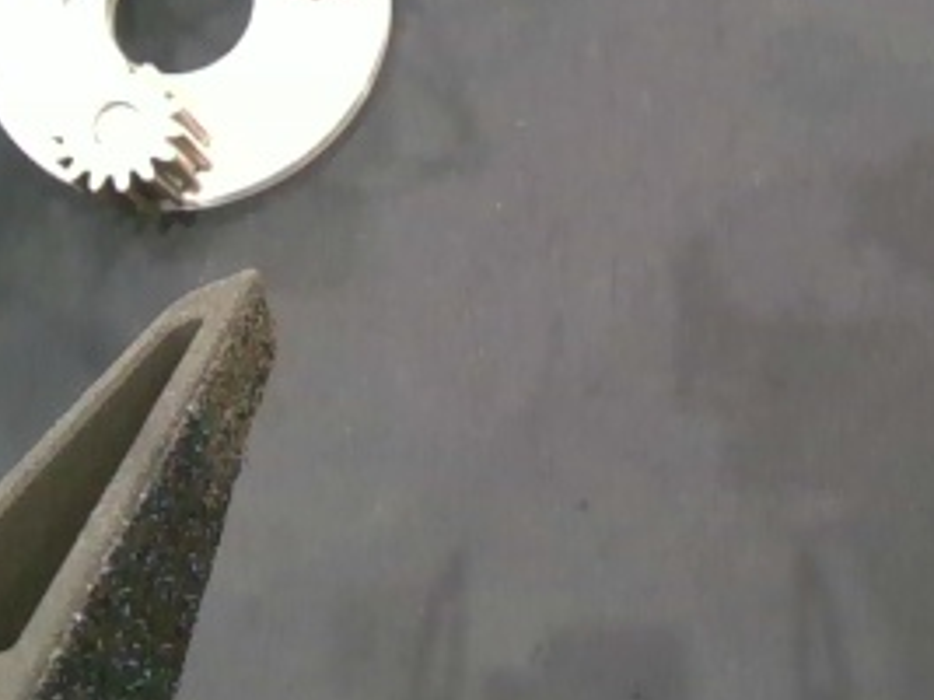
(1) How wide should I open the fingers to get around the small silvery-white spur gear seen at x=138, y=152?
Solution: 4.2 cm
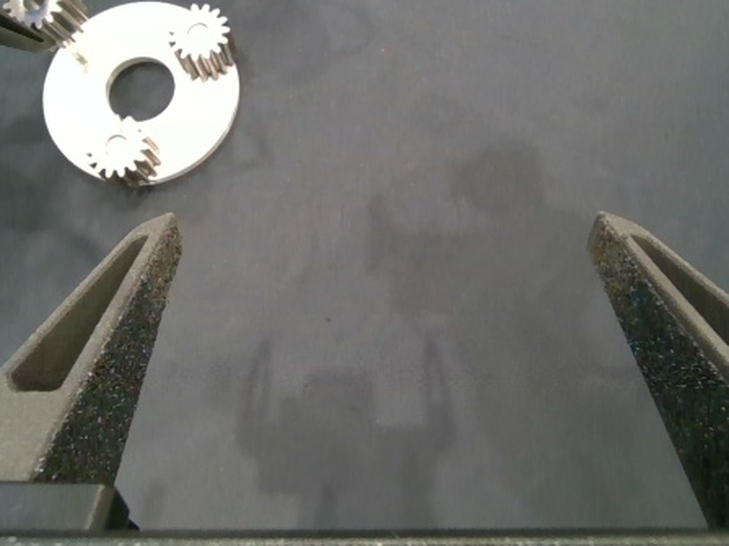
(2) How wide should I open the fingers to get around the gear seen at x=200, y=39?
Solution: 4.1 cm
